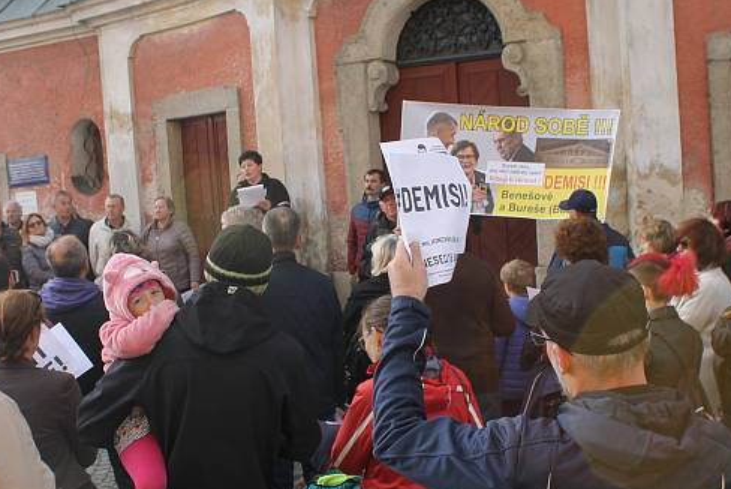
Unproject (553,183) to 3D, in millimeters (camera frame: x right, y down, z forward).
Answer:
(1437, -462, 7793)

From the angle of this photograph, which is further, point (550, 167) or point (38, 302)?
point (550, 167)

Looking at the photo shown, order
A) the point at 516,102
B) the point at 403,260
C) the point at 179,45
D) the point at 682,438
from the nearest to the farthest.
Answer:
the point at 682,438 → the point at 403,260 → the point at 516,102 → the point at 179,45

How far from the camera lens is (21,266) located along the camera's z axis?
34.4 ft

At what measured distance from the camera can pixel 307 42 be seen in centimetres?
1100

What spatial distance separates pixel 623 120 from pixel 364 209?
2519mm

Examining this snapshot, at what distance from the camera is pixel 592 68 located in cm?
947

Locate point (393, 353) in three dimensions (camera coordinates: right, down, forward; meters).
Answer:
(0.06, 0.25, 2.29)

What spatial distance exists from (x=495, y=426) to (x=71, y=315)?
3536 millimetres

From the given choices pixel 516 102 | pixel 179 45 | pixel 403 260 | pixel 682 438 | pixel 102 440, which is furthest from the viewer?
pixel 179 45

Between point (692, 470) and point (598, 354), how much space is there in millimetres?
295

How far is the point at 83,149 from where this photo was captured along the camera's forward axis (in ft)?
47.7

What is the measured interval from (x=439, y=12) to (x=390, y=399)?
345 inches

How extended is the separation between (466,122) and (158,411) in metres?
5.26

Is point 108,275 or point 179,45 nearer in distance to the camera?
point 108,275

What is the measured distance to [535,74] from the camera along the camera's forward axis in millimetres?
9724

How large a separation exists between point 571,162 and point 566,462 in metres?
6.17

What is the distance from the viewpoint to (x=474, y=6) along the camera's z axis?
10.3 m

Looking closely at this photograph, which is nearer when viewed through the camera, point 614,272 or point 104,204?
point 614,272

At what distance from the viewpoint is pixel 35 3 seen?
589 inches

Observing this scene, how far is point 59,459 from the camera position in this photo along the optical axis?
3950 mm

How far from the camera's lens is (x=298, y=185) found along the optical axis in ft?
36.4

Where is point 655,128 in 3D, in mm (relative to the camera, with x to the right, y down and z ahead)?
(2644, -1057, 9315)
